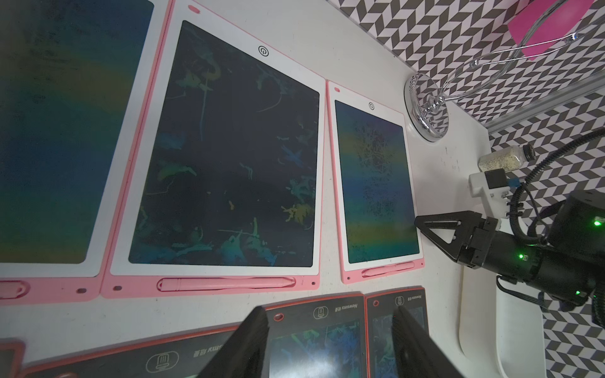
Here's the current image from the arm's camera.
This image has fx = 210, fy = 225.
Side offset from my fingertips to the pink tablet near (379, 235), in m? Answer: 0.099 m to the right
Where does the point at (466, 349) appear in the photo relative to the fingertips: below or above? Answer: below
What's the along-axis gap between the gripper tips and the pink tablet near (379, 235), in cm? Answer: 21.4 cm
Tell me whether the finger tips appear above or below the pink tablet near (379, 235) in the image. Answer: below
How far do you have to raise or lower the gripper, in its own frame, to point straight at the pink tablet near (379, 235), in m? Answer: 0.111 m down
